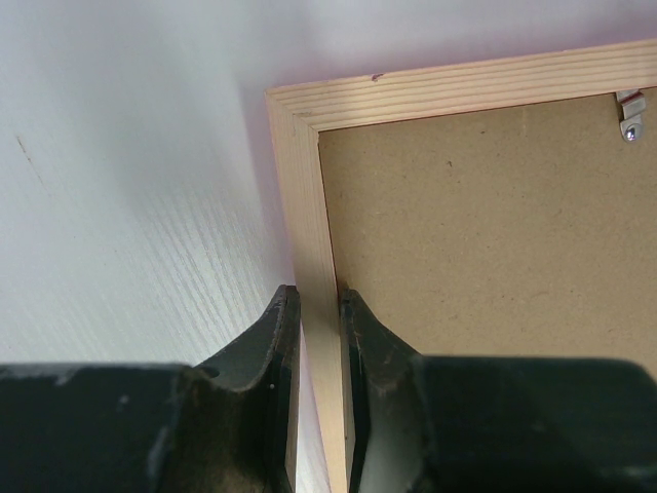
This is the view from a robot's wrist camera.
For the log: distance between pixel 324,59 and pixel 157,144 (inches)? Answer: The distance is about 2.6 inches.
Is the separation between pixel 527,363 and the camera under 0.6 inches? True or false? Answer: False
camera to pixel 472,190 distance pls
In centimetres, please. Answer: It's roughly 14.4 centimetres from the lens.
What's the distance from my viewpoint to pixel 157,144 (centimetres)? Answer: Roughly 14.2 centimetres from the viewpoint.
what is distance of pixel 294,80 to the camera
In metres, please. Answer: About 0.139 metres from the camera.
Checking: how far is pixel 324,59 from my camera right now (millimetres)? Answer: Maybe 138 millimetres.
